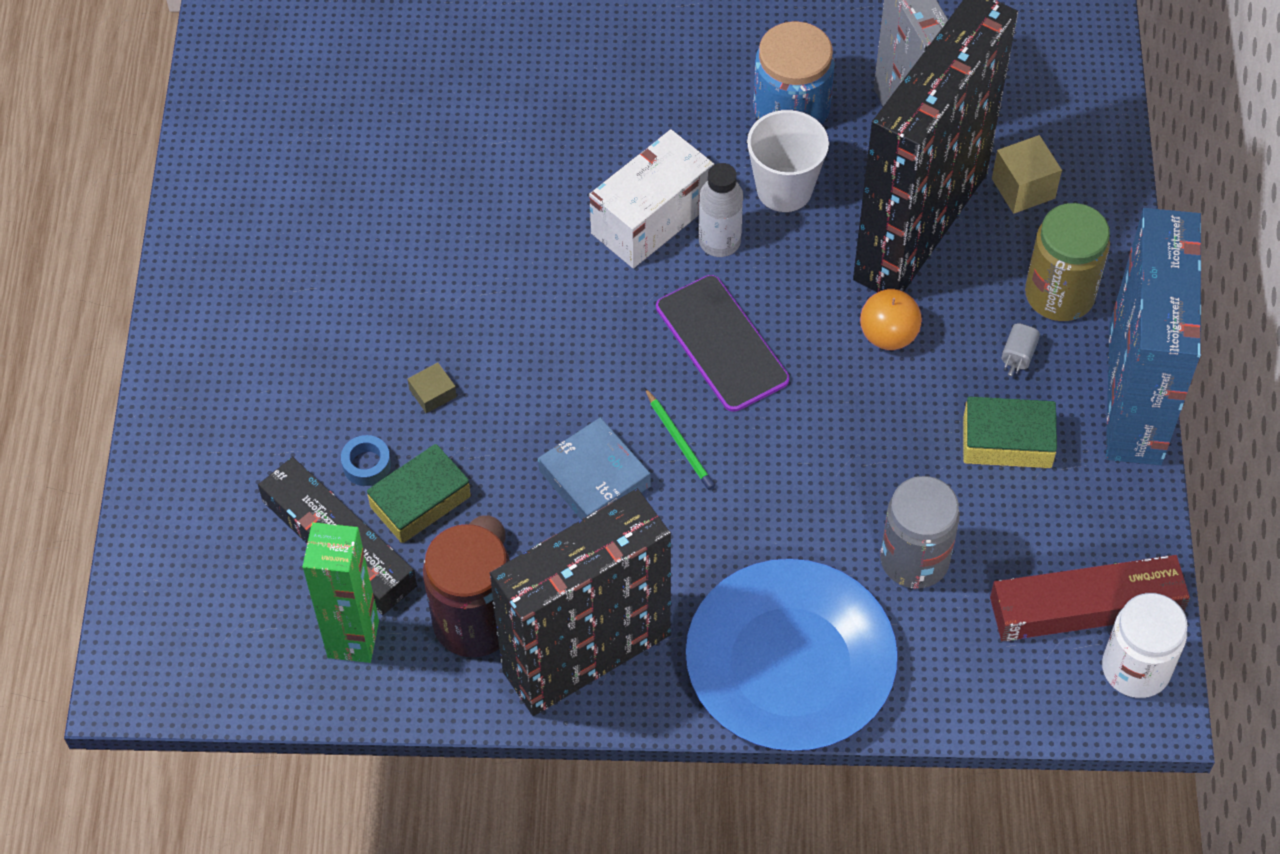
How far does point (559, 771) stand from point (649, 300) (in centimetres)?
81.3

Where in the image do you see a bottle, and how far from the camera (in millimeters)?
(720, 212), 2545 millimeters

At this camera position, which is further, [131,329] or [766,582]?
[131,329]

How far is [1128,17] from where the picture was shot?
2781 millimetres

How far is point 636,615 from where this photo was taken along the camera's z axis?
2298mm

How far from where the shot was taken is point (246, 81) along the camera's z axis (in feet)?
9.00

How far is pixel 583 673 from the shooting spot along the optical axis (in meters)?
2.33

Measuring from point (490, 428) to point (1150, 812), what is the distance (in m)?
1.12

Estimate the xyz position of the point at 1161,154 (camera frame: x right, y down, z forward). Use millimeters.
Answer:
(737, -385, 3436)

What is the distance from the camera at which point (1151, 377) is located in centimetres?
234.1

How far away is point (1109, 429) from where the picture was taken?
2477 millimetres

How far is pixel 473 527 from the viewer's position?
2.30 metres

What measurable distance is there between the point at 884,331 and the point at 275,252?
661 millimetres

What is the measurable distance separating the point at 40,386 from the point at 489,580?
1395 millimetres

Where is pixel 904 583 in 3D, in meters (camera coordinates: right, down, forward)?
(0.261, 0.154, 2.399)

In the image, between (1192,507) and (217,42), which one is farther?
(1192,507)

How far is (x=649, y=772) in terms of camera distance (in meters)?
3.14

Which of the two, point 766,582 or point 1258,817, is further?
point 1258,817
